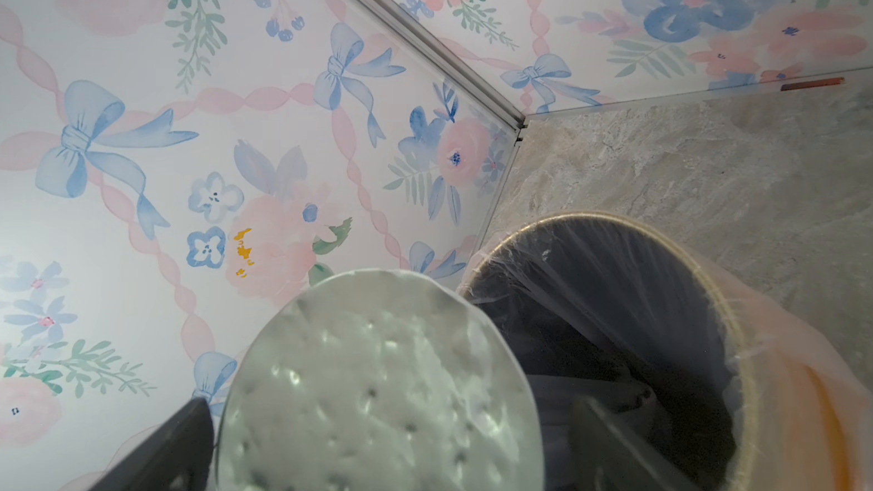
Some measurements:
How far do the arm's fingertips sit from the translucent grey round lid near (380, 434), in inches?
0.3 in
